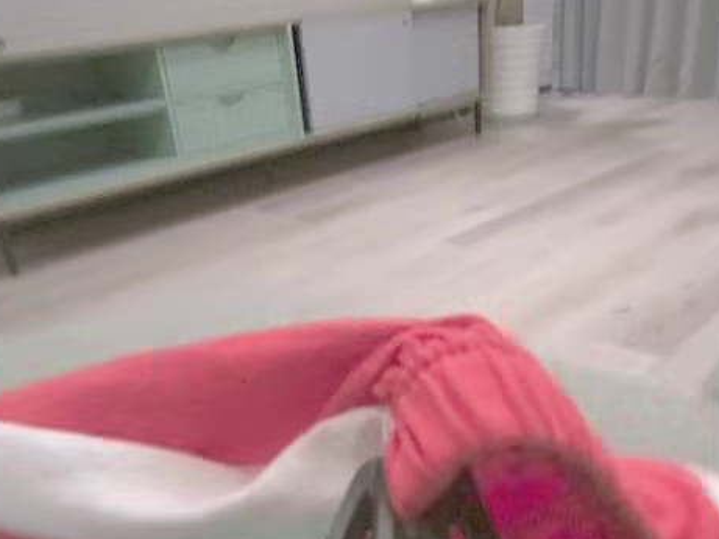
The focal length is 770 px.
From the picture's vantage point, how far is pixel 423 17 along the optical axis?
2813 mm

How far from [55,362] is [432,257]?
1373 millimetres

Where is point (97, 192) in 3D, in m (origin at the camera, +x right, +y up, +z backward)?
(-0.672, 0.188, -2.098)

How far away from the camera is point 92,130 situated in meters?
2.15

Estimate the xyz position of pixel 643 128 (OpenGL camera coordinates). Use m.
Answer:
(1.096, 0.536, -3.070)

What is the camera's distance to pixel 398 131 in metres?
3.31

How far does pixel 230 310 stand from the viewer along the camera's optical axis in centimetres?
58.3

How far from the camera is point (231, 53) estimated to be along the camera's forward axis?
2.32m

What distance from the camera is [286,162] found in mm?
2966

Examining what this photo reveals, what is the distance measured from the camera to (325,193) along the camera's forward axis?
2.48 meters

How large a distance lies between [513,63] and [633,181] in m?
1.18

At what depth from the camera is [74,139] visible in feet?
6.96

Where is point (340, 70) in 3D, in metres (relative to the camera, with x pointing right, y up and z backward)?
(-0.054, 0.608, -2.589)

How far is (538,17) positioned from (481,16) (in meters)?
0.80

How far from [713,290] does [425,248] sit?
0.67 metres

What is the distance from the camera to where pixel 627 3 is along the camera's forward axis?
3698 mm
